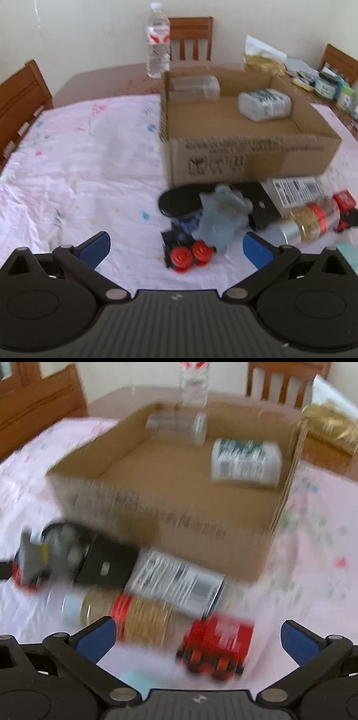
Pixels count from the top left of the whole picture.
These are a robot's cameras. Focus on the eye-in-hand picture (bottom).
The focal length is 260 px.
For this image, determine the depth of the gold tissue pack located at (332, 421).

Close to 40.7 cm.

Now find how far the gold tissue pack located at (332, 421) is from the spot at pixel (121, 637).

52.2 cm

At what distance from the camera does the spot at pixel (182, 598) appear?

It's about 22.8 cm away.

